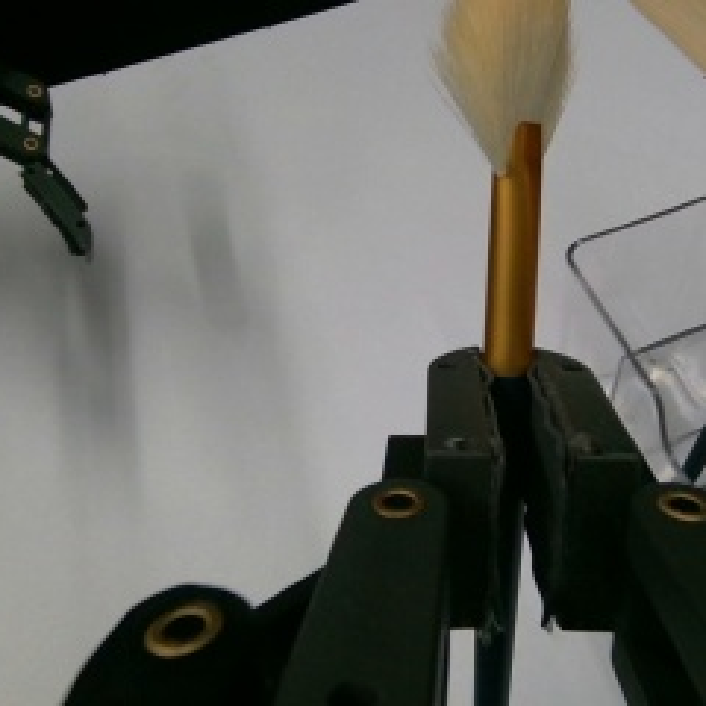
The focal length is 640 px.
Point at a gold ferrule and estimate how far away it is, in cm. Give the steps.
Location: (516, 183)
Edges: (508, 375), (519, 125)
Apparent size = √((519 − 508)² + (375 − 125)²) = 250 px
True size ≈ 3.6 cm
Distance = focal length × true size / apparent size = 640 × 3.6 / 250 = 9.2 cm
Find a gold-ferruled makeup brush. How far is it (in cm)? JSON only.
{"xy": [504, 51], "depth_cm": 8.7}
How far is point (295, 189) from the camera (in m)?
0.383
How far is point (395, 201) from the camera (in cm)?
36.9
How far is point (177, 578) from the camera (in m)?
0.266
